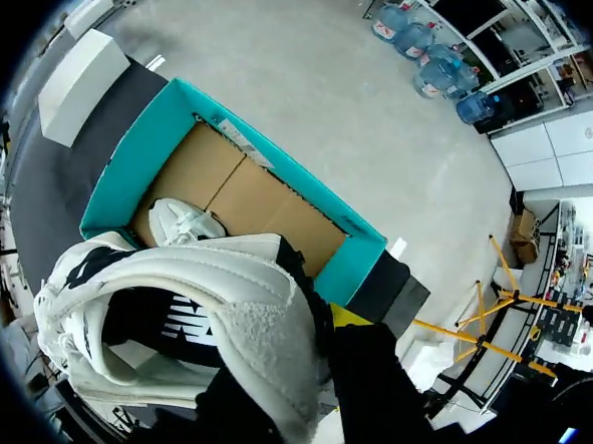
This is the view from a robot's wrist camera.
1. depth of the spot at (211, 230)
about 34.3 centimetres
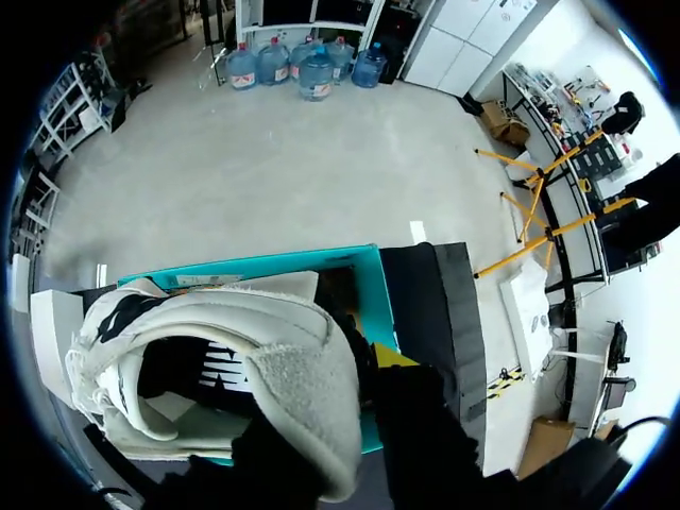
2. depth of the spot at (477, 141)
about 183.2 centimetres
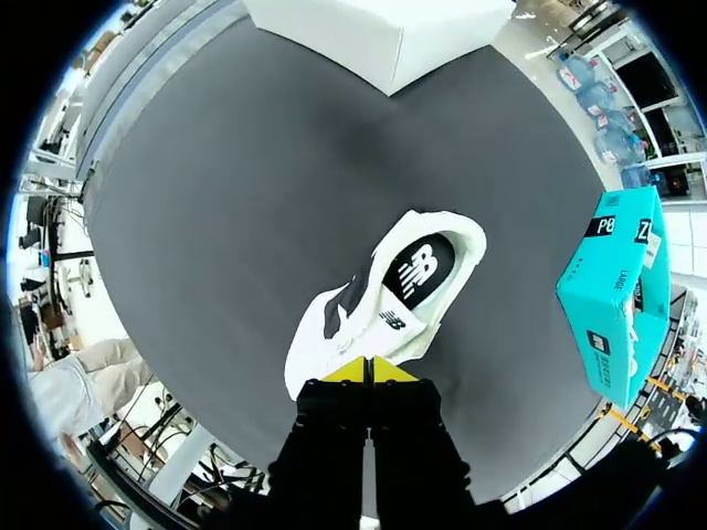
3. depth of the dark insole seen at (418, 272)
about 24.8 centimetres
